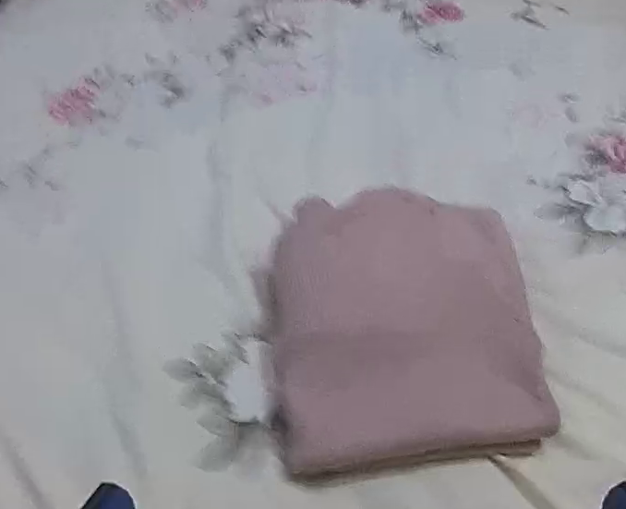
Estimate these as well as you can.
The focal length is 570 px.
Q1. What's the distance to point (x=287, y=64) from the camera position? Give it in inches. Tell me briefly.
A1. Point (x=287, y=64) sits 35.9 inches from the camera.

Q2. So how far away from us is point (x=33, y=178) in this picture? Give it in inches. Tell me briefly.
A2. The z-distance from the camera to point (x=33, y=178) is 26.2 inches.

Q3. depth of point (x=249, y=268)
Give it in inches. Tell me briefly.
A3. The image puts point (x=249, y=268) at a depth of 22.1 inches.

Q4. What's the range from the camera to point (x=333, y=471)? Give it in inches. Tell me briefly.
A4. Measured from the camera, point (x=333, y=471) is 16.4 inches away.

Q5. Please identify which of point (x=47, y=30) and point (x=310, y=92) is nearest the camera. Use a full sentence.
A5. Of the two, point (x=47, y=30) and point (x=310, y=92), the one nearest the camera is point (x=310, y=92).

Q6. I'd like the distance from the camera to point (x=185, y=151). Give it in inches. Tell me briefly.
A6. The z-distance from the camera to point (x=185, y=151) is 28.2 inches.

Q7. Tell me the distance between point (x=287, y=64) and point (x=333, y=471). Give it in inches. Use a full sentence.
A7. Measured point to point, point (x=287, y=64) and point (x=333, y=471) are 27.3 inches apart.

